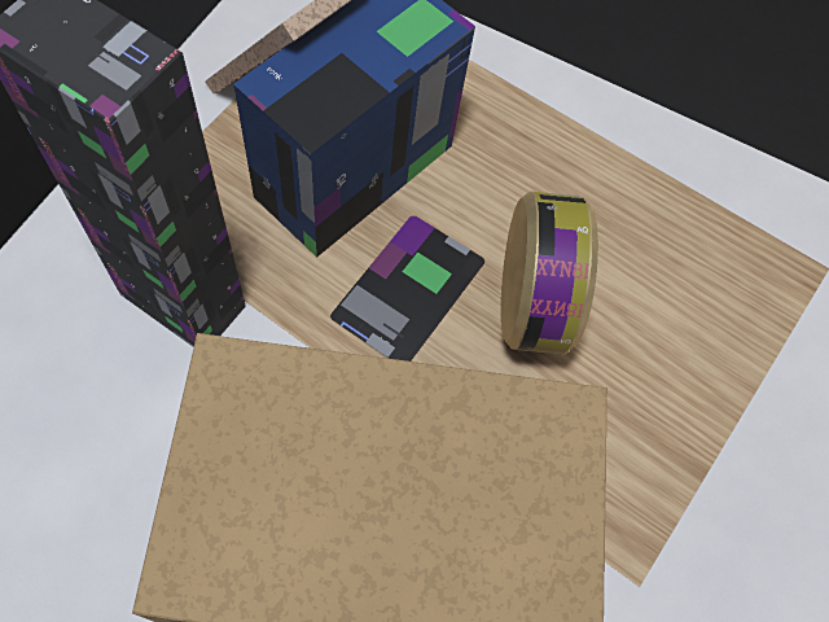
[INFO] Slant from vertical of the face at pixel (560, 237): 87°
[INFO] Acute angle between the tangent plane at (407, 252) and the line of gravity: 90°
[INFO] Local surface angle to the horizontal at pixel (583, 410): 0°
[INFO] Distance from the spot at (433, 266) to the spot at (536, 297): 10 cm
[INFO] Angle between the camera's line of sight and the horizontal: 65°
